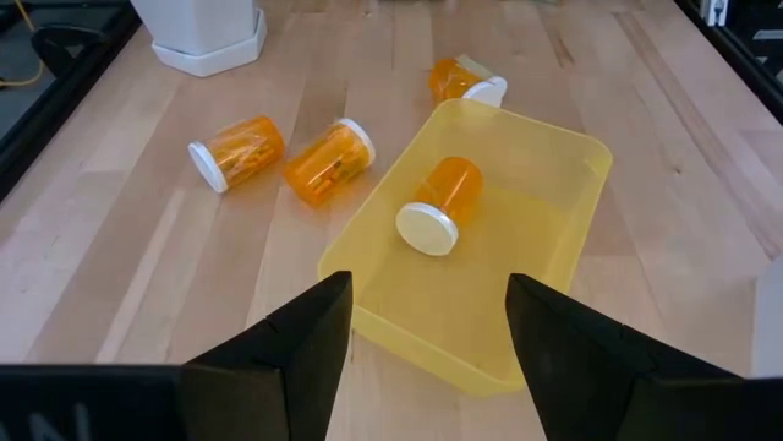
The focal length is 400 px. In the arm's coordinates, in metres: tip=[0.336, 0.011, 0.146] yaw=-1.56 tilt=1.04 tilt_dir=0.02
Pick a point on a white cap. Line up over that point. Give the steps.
White cap: at (428, 230)
Going straight down, the gripper lands at: (418, 429)
Offset right in the image ≈ 0.011 m
Offset up in the image ≈ 0.119 m
Image right, in the arm's axes = (cos(yaw), sin(yaw)) = (cos(-1.56), sin(-1.56)) = (0.011, -1.000)
Image up, in the arm's axes = (-sin(yaw), cos(yaw)) = (1.000, 0.011)
Move = offset right × image right + offset up × image up = 0.011 × (0.011, -1.000) + 0.119 × (1.000, 0.011) = (0.119, -0.010) m
Goal = tip + move = (0.336, 0.011) + (0.119, -0.010) = (0.455, 0.001) m
Length of the move = √(0.119² + (-0.010)²) = 0.119 m
Lined up already (within 0.02 m)? 0.119 ≥ 0.02, so no
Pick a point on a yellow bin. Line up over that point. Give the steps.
Yellow bin: at (428, 299)
Going straight down, the gripper lands at: (418, 429)
Offset right in the image ≈ 0.011 m
Offset up in the image ≈ 0.082 m
Image right, in the arm's axes = (cos(yaw), sin(yaw)) = (cos(-1.56), sin(-1.56)) = (0.011, -1.000)
Image up, in the arm's axes = (-sin(yaw), cos(yaw)) = (1.000, 0.011)
Move = offset right × image right + offset up × image up = 0.011 × (0.011, -1.000) + 0.082 × (1.000, 0.011) = (0.082, -0.010) m
Goal = tip + move = (0.336, 0.011) + (0.082, -0.010) = (0.418, 0.001) m
Length of the move = √(0.082² + (-0.010)²) = 0.083 m
Lined up already (within 0.02 m)? 0.083 ≥ 0.02, so no
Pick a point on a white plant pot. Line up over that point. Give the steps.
White plant pot: at (208, 32)
Going straight down, the gripper lands at: (418, 429)
Offset right in the image ≈ -0.209 m
Offset up in the image ≈ 0.369 m
Image right, in the arm's axes = (cos(yaw), sin(yaw)) = (cos(-1.56), sin(-1.56)) = (0.011, -1.000)
Image up, in the arm's axes = (-sin(yaw), cos(yaw)) = (1.000, 0.011)
Move = offset right × image right + offset up × image up = -0.209 × (0.011, -1.000) + 0.369 × (1.000, 0.011) = (0.367, 0.213) m
Goal = tip + move = (0.336, 0.011) + (0.367, 0.213) = (0.703, 0.224) m
Length of the move = √(0.367² + 0.213²) = 0.424 m
Lined up already (within 0.02 m)? 0.424 ≥ 0.02, so no
